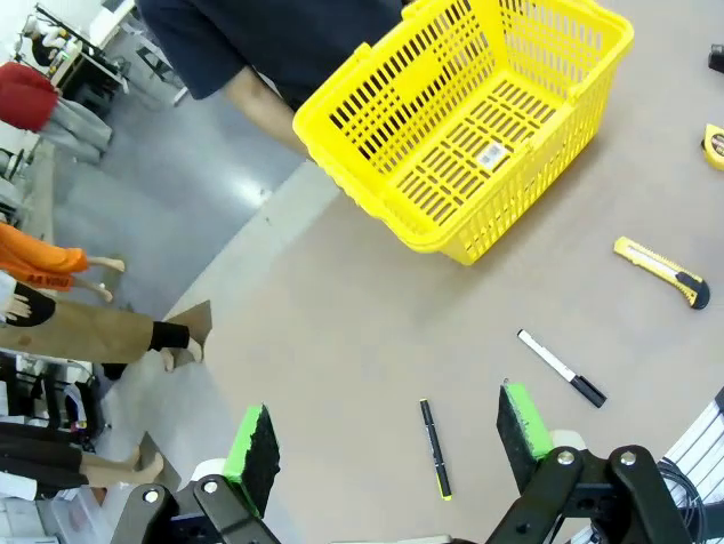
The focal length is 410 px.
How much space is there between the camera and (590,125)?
1.437ft

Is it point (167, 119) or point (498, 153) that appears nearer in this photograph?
point (498, 153)

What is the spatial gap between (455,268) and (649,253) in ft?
0.843

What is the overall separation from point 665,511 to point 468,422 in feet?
1.429

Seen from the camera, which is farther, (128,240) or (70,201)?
(70,201)

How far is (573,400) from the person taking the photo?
424mm

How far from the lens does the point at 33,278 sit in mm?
1932

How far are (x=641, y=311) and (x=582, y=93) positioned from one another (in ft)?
0.867

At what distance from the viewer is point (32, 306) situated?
1168 millimetres

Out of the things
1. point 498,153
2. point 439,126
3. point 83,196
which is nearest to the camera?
point 498,153

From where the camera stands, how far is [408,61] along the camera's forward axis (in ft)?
1.613

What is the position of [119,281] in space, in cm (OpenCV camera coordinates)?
(-165.6, 6.4, 249.1)

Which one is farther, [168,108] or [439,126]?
[168,108]

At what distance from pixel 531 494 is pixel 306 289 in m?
0.572

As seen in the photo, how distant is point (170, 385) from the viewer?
6.336 feet

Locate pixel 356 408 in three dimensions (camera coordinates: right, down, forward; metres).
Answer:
(-0.007, 0.186, 0.543)

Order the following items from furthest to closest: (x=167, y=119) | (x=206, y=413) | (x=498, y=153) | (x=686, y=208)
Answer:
(x=167, y=119)
(x=206, y=413)
(x=498, y=153)
(x=686, y=208)

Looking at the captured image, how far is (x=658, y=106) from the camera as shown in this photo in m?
0.458

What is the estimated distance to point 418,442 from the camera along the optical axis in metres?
0.492

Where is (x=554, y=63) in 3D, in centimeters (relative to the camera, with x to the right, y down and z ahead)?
(26.0, -28.2, 46.7)

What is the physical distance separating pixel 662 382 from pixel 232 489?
0.484m

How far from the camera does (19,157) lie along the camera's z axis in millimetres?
3678

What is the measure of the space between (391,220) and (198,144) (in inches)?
100.21
